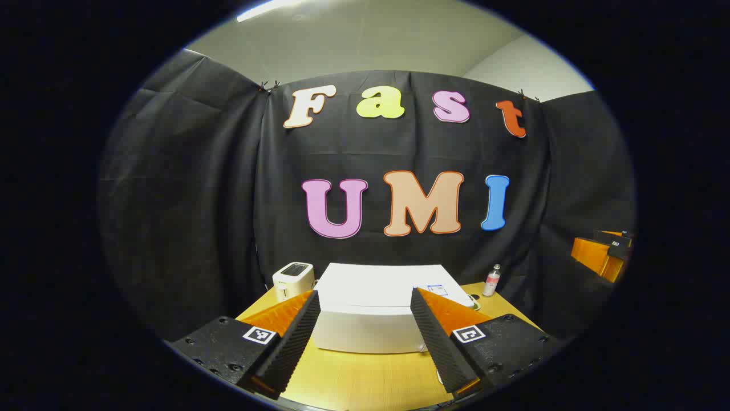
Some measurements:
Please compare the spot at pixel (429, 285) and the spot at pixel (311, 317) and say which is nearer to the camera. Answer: spot at pixel (311, 317)
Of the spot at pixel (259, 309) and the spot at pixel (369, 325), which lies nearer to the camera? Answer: spot at pixel (369, 325)
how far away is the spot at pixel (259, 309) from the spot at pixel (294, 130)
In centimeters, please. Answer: 96.4
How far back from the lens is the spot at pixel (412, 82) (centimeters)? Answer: 74.5
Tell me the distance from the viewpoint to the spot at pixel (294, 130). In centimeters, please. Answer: 81.6
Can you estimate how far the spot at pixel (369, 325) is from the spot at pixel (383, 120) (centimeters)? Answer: 88.7
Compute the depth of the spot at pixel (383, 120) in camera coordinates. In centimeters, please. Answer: 76.7
